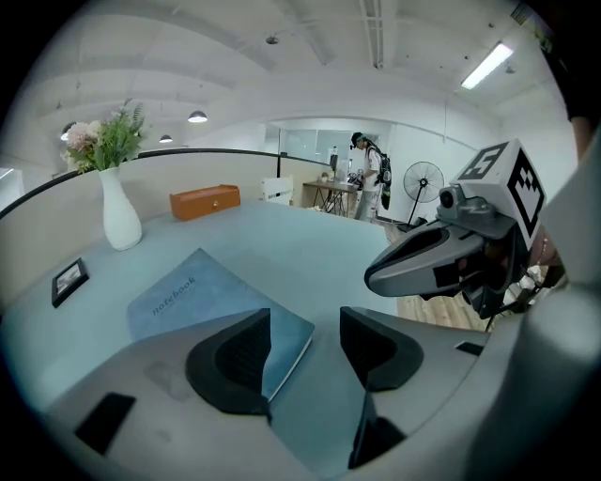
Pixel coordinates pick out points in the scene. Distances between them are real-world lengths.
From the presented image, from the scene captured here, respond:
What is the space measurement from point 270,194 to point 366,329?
0.88 metres

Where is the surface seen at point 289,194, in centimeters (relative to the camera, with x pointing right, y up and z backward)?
(-10.7, 34.5, -104.4)

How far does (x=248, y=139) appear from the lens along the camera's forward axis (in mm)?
3470

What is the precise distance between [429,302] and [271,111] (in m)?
4.78

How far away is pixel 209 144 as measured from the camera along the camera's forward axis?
12.151ft

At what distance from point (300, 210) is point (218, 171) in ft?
1.64

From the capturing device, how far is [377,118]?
2189 millimetres

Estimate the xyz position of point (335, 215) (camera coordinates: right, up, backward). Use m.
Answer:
(0.124, 0.096, -0.536)

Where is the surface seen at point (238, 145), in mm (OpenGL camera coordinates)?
(-1979, 2871, -3576)

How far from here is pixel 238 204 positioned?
552 mm

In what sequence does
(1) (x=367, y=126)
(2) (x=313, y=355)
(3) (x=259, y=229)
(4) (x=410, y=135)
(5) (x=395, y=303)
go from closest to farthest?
1. (2) (x=313, y=355)
2. (5) (x=395, y=303)
3. (3) (x=259, y=229)
4. (4) (x=410, y=135)
5. (1) (x=367, y=126)

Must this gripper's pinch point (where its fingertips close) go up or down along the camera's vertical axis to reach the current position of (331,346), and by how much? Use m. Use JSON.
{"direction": "down", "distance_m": 0.063}

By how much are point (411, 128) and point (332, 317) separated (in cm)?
369.2

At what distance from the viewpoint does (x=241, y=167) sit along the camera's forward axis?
0.76m

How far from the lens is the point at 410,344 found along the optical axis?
3.9cm

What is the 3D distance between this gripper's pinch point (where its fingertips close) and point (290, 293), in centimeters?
9.2

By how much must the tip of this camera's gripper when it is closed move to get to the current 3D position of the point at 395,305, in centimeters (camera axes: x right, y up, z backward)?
(13.2, -4.7, -7.2)

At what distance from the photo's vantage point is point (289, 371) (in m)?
0.10

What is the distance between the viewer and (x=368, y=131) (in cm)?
315.4

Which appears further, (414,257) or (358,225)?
(358,225)

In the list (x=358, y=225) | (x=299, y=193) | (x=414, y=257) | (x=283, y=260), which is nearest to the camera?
(x=414, y=257)

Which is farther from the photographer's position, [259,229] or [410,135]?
[410,135]

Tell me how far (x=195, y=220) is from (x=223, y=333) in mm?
474

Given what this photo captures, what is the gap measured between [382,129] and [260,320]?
14.190 ft

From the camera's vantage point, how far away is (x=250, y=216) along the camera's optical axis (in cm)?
45.4

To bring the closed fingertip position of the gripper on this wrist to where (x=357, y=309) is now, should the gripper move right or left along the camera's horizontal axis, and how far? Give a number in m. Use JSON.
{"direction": "right", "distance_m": 0.028}

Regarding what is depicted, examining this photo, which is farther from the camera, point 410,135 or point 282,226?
point 410,135
